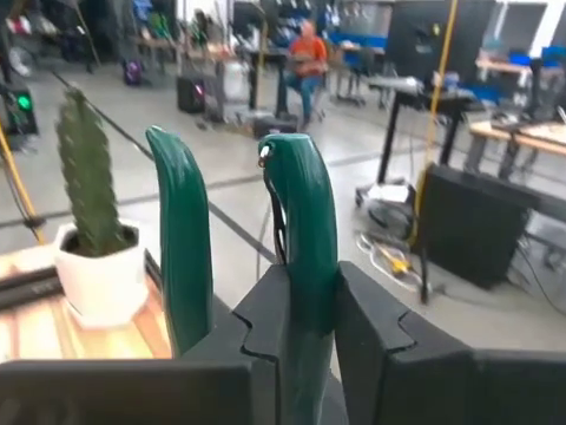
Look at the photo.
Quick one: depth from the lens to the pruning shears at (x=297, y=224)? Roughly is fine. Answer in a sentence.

The range from the camera to the pruning shears at (x=297, y=224) is 9 centimetres.

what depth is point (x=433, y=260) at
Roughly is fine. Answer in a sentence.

Measured from the camera, point (x=433, y=260) is 239 centimetres away.

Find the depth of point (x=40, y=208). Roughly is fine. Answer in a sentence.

Looking through the camera, point (x=40, y=208) is about 266 centimetres away.

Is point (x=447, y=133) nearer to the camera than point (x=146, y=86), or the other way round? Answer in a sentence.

Comparing point (x=146, y=86) and point (x=447, y=133), the smaller distance from the camera belongs to point (x=447, y=133).

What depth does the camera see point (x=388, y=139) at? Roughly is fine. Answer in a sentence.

Point (x=388, y=139) lies at roughly 304 centimetres from the camera.

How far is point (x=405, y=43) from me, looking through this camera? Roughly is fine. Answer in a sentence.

Point (x=405, y=43) sits 245 centimetres from the camera.

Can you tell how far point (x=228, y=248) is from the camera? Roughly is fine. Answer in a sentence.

The estimated depth of point (x=228, y=248) from the camera is 245 centimetres.

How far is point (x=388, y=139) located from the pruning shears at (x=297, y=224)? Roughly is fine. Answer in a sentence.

Measured in 3D, the distance from point (x=388, y=139) to the pruning shears at (x=297, y=224) is 312 centimetres.

